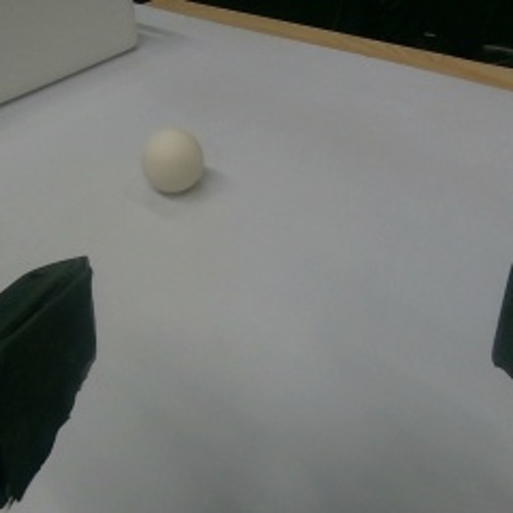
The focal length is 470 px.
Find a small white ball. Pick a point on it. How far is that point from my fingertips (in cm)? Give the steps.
Where the fingertips would meet: at (284, 283), depth ~ 11.2 cm
Small white ball: at (174, 154), depth ~ 28.1 cm
Ahead = object depth - fingertip depth = 28.1 - 11.2 = 16.9 cm
Right of the fingertips ~ -5.3 cm
Down from the fingertips ~ -6.8 cm
Total distance = sqrt(ahead**2 + right**2 + down**2) = sqrt(16.9**2 + (-5.3)**2 + (-6.8)**2) = 19.0 cm
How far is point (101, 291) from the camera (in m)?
0.247
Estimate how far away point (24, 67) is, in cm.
40.7
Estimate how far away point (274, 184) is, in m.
0.309
